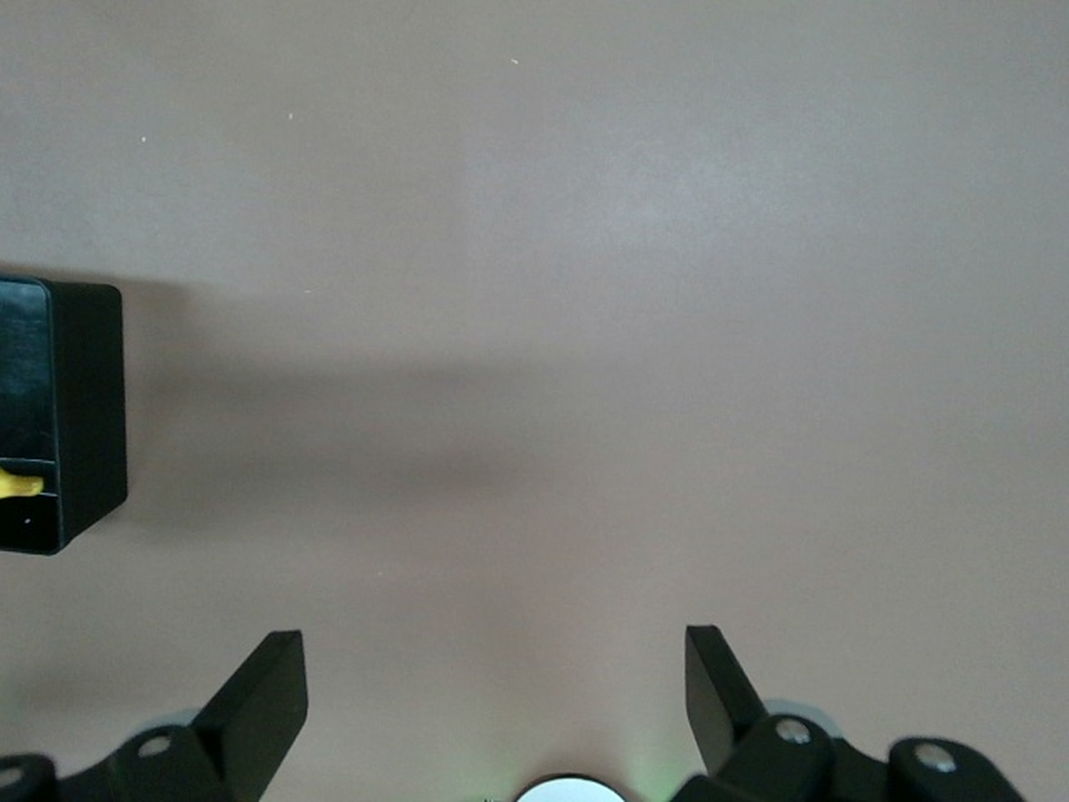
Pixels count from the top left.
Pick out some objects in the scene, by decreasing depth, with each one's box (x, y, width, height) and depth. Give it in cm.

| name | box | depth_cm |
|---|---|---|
| yellow object | [0, 468, 45, 32] | 58.2 |
| black plastic bin | [0, 276, 127, 279] | 54.4 |

